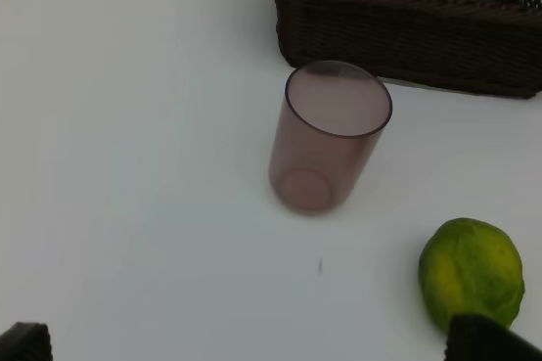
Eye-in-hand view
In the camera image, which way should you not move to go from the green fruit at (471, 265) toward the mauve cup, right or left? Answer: right
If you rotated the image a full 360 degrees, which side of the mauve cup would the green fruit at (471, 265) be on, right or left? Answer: right
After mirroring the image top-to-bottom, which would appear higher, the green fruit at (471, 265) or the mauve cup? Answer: the green fruit
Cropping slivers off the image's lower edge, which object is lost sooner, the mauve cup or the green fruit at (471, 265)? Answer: the green fruit
